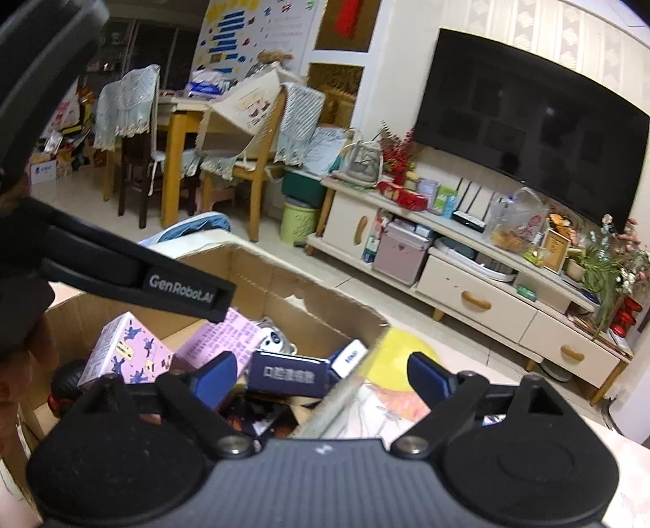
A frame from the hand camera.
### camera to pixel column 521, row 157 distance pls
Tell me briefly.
That's 1.1 m.

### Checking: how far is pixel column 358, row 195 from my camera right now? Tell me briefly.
1.3 m.

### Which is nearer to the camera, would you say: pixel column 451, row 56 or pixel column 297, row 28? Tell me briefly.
Pixel column 451, row 56 is closer.

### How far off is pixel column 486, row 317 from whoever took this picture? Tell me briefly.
The camera is 1.1 m from pixel column 486, row 317.

